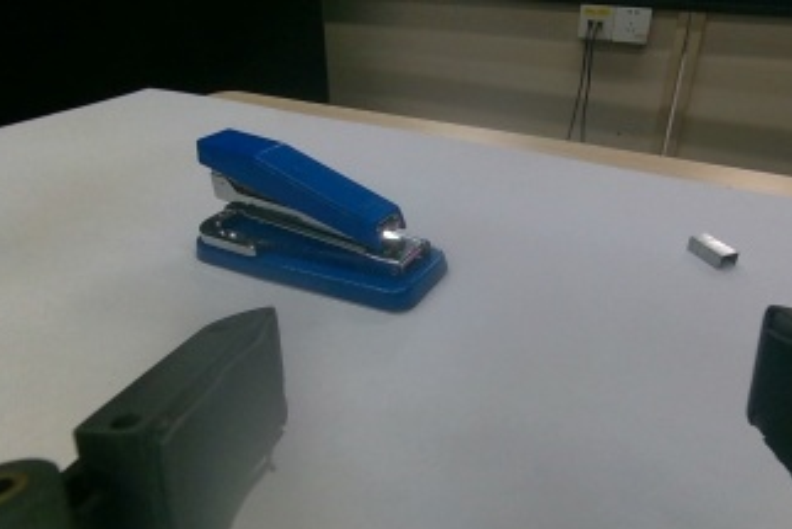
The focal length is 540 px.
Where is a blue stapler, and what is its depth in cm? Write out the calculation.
Pixel: (306, 232)
Edges: (299, 285), (331, 169)
Apparent size = √((331 − 299)² + (285 − 169)²) = 120 px
True size ≈ 5.9 cm
Depth = focal length × true size ÷ apparent size = 540 × 5.9 ÷ 120 = 26.6 cm
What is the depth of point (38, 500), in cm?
5.3
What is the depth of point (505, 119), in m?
1.523
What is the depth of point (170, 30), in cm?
92.0
